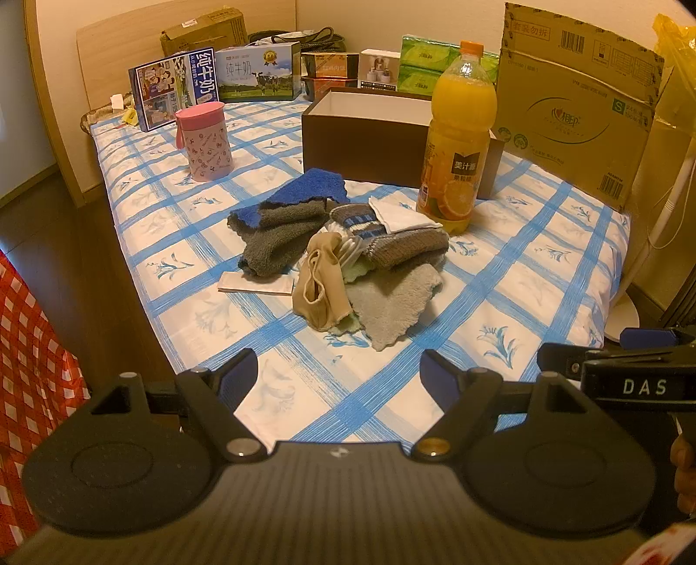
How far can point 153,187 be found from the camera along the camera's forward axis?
0.550m

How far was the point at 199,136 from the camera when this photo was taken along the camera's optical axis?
0.500 meters

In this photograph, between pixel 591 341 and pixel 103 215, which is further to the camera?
pixel 103 215

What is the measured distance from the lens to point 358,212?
1.237 feet

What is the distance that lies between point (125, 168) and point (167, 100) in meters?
0.339

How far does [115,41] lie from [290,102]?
3.648 feet

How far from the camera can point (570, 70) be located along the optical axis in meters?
0.464

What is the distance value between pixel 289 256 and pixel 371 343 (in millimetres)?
143

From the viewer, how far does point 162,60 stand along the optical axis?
71.5 cm

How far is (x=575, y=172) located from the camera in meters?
0.589

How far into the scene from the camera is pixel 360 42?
141.9cm

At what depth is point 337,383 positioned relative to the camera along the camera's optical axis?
288mm

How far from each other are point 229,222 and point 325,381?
0.273m

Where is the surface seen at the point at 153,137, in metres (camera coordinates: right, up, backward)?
(-0.535, 0.395, -0.764)

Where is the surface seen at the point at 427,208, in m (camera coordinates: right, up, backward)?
(0.126, 0.095, -0.448)

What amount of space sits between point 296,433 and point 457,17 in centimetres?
154.5

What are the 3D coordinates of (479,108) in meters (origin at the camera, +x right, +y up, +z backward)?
(0.170, 0.203, -0.332)

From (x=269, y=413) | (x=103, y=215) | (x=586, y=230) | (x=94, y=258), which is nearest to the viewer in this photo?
(x=269, y=413)

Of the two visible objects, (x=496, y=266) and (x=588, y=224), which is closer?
(x=496, y=266)

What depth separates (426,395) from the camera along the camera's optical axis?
279mm

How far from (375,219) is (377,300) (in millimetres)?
96

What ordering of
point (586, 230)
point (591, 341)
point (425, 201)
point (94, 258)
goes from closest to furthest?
point (591, 341) → point (425, 201) → point (586, 230) → point (94, 258)

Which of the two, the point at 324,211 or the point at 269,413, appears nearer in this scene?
the point at 269,413
